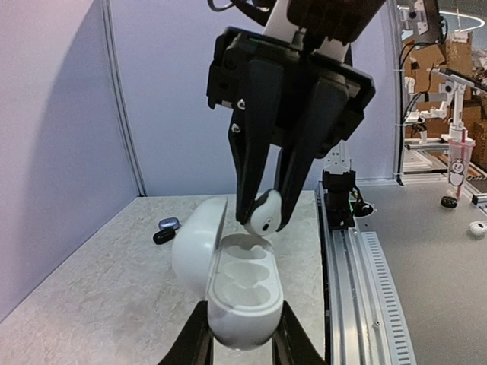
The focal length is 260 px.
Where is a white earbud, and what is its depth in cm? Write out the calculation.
Pixel: (264, 222)
Edge pixels: (257, 235), (278, 192)
Size in pixels = sqrt((278 - 257)^2 + (235 - 192)^2) = 48 px
True size ≈ 2.1 cm
Distance = focal length * true size / size in pixels = 260 * 2.1 / 48 = 11.4 cm
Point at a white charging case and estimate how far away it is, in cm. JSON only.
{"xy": [230, 271], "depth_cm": 8.4}
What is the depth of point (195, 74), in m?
0.850
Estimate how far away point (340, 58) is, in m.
0.138
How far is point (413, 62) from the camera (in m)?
2.778
